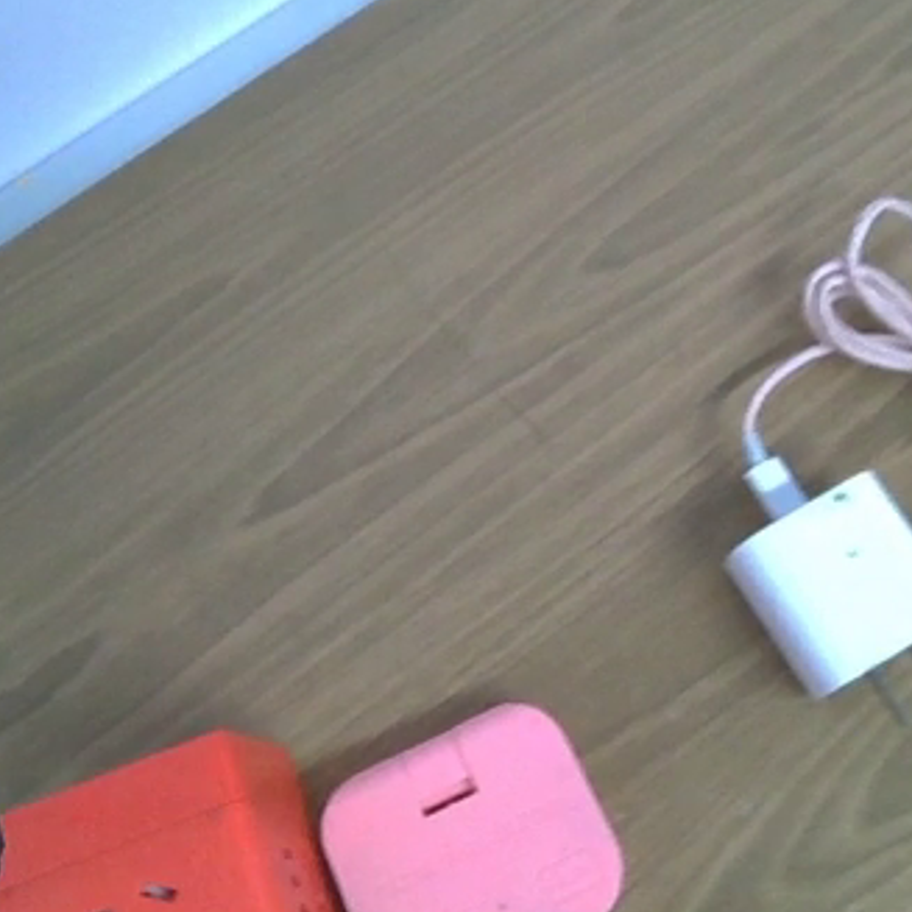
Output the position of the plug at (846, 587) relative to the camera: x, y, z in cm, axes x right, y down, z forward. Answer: (8.6, 3.1, 26.5)
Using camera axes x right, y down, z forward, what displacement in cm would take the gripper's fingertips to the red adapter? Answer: (-6.7, 5.7, 12.6)
